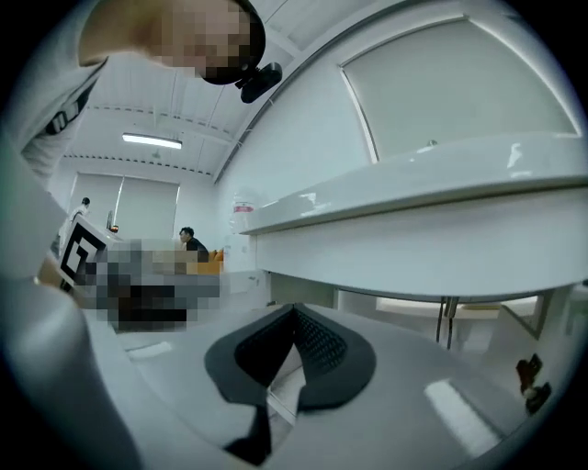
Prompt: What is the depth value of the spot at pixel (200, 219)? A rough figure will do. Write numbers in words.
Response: One hundred thirty inches

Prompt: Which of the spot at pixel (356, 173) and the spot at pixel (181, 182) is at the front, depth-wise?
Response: The spot at pixel (356, 173)

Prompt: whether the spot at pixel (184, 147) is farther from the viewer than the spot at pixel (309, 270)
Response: Yes

